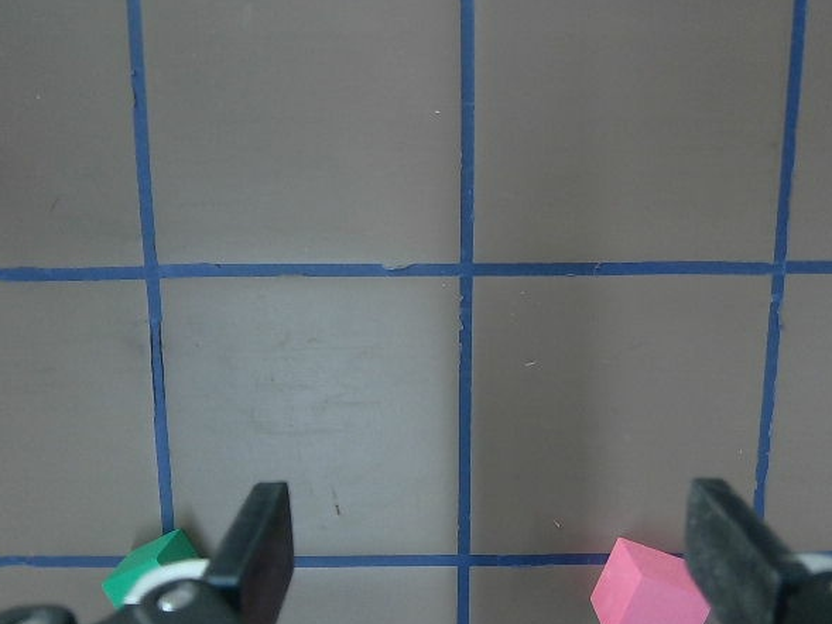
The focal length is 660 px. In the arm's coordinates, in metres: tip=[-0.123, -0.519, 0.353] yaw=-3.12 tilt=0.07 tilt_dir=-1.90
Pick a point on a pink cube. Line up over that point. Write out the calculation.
Pink cube: at (650, 607)
Spot straight below the gripper: (455, 322)
Error right in the picture ≈ 0.137 m
Error up in the picture ≈ -0.202 m
Picture right, in the arm's axes = (cos(yaw), sin(yaw)) = (cos(-3.12), sin(-3.12)) = (-1.000, -0.022)
Picture up, in the arm's axes = (-sin(yaw), cos(yaw)) = (0.022, -1.000)
Move = error right × picture right + error up × picture up = 0.137 × (-1.000, -0.022) + (-0.202) × (0.022, -1.000) = (-0.141, 0.199) m
New position = tip + move = (-0.123, -0.519) + (-0.141, 0.199) = (-0.264, -0.320) m
Distance to move = √((-0.141)² + 0.199²) = 0.244 m
Lined up before moving (within 0.02 m)? 0.244 ≥ 0.02, so no
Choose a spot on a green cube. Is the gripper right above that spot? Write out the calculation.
Green cube: at (170, 548)
Spot straight below the gripper: (455, 322)
Error right in the picture ≈ -0.221 m
Error up in the picture ≈ -0.168 m
Picture right, in the arm's axes = (cos(yaw), sin(yaw)) = (cos(-3.12), sin(-3.12)) = (-1.000, -0.022)
Picture up, in the arm's axes = (-sin(yaw), cos(yaw)) = (0.022, -1.000)
Move = error right × picture right + error up × picture up = -0.221 × (-1.000, -0.022) + (-0.168) × (0.022, -1.000) = (0.217, 0.173) m
New position = tip + move = (-0.123, -0.519) + (0.217, 0.173) = (0.094, -0.346) m
Distance to move = √(0.217² + 0.173²) = 0.278 m
Lined up (within 0.02 m)? 0.278 ≥ 0.02, so no
